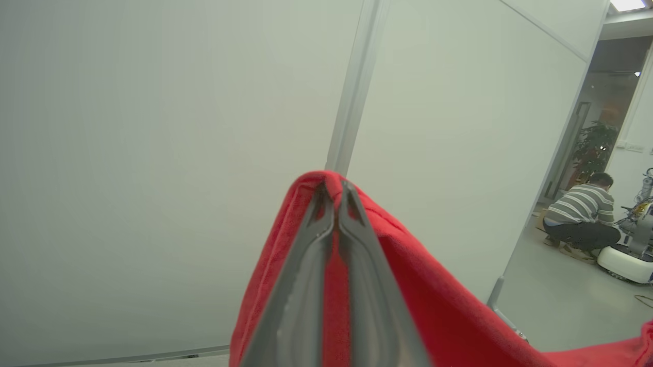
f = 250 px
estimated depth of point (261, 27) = 0.358 m
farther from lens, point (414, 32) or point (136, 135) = point (414, 32)
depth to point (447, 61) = 0.531 m
